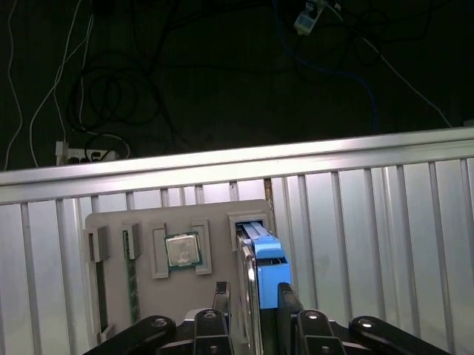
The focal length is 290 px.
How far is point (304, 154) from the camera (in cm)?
34.3
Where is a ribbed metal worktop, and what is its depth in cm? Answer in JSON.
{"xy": [370, 222], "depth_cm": 34.3}
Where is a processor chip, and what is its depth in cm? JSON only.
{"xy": [183, 251], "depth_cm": 31.4}
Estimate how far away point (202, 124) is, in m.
1.154
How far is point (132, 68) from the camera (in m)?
1.151
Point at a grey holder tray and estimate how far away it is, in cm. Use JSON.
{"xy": [215, 214], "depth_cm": 32.9}
